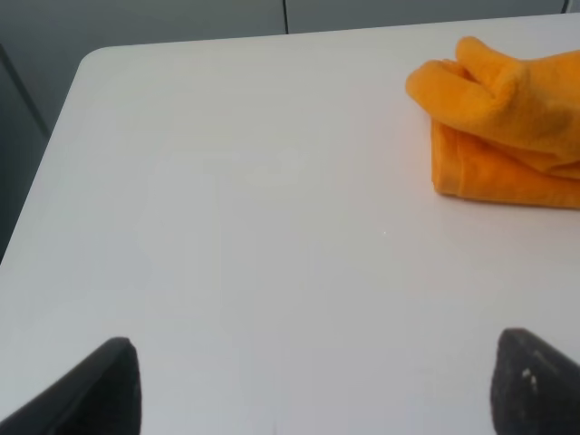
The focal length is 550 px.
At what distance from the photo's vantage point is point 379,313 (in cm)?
40.9

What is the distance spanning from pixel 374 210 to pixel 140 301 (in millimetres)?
207

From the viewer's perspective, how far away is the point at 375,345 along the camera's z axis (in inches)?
15.46

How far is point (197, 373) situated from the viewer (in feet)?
1.273

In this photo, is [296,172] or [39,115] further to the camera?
[39,115]

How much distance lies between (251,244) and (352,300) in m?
0.098

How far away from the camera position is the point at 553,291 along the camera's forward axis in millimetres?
412

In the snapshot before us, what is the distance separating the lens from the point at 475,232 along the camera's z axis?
452mm

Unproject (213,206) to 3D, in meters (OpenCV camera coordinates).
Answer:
(-0.067, -0.008, 0.489)

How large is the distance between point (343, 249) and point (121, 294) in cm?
17.9

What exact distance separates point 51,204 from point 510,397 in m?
0.478

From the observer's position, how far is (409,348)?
38.9 cm

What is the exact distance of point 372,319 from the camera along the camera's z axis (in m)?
0.406

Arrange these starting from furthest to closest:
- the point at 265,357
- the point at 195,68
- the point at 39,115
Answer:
the point at 39,115, the point at 195,68, the point at 265,357

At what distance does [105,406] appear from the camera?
3.68 inches

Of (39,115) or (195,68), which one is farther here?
(39,115)

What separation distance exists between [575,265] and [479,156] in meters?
0.111

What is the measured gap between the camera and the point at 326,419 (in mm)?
362

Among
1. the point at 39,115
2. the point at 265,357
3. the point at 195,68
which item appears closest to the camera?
the point at 265,357

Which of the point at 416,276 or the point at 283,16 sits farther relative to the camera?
the point at 283,16

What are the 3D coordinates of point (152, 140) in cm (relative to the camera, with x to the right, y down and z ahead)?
(-13.6, -7.5, 55.1)

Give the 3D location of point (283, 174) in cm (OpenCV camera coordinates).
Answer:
(-0.6, -3.8, 50.9)

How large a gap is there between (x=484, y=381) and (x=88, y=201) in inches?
14.18
